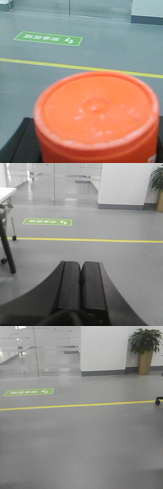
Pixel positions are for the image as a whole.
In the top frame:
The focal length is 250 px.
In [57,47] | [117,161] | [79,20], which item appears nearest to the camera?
[117,161]

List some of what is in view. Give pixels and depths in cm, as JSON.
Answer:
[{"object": "orange capacitor", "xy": [96, 114], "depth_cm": 8.7}]

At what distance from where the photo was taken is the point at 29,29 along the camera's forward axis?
318.6cm

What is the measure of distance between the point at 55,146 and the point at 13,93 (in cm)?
193.0

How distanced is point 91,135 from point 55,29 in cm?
321.2

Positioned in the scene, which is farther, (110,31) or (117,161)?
(110,31)

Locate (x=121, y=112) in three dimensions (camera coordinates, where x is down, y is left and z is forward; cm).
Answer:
(1.1, -1.4, 8.7)

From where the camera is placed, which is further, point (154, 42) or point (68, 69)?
point (154, 42)

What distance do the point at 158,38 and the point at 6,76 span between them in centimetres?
185.5

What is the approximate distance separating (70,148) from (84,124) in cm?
1.0

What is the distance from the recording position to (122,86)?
3.80 inches

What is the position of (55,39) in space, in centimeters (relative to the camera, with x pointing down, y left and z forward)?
(-49.1, 30.6, 288.0)

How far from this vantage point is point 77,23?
3424 mm

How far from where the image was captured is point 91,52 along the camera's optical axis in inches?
101.83

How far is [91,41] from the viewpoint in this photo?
2.85 meters

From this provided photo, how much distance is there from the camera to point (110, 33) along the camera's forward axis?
10.168ft

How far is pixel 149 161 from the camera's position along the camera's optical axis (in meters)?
0.09

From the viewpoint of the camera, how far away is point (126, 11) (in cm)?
341.9
